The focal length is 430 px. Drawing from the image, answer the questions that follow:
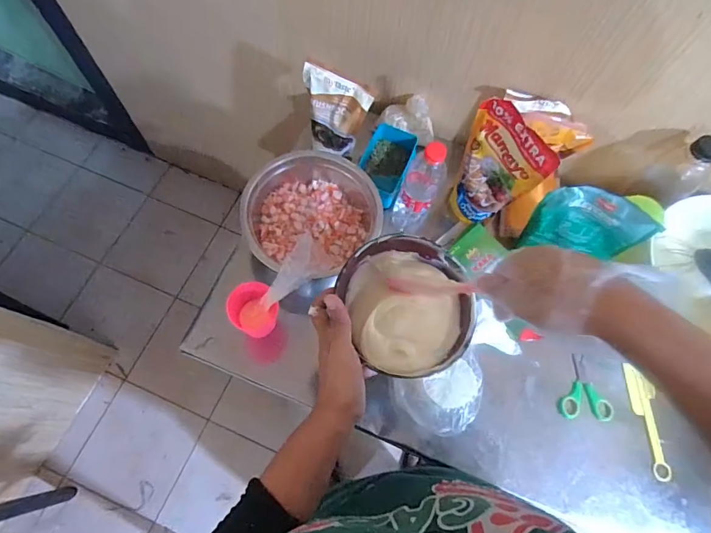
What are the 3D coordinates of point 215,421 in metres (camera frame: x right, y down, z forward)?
(-0.431, 0.475, 1.312)

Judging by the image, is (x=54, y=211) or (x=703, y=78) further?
(x=54, y=211)

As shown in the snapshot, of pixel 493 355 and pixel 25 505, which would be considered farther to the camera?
pixel 25 505

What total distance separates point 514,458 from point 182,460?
1.029 meters

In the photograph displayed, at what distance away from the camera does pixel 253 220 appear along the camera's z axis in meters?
0.738

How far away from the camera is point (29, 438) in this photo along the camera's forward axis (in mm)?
1136

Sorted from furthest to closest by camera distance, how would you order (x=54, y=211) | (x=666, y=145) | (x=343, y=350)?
(x=54, y=211)
(x=666, y=145)
(x=343, y=350)

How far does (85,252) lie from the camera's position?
163.7 centimetres

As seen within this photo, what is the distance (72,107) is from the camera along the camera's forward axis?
1634 mm

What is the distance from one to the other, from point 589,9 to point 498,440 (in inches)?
25.68

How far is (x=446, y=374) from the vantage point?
0.645m

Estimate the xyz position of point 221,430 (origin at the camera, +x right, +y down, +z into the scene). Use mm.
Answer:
(-411, 503, 1308)

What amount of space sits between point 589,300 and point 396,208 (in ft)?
1.786

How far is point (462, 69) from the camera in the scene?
2.470ft

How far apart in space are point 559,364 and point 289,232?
20.45 inches

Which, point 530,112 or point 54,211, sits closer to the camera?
point 530,112

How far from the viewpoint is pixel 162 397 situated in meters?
1.344

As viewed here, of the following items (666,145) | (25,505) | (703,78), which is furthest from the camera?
(25,505)

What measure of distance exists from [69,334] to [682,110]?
1.463 meters

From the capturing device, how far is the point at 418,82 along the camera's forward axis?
32.50 inches

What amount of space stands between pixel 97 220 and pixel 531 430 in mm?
1676

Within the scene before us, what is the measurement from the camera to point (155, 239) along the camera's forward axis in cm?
163.0

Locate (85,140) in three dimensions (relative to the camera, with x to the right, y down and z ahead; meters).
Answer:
(-1.057, -0.494, 1.676)
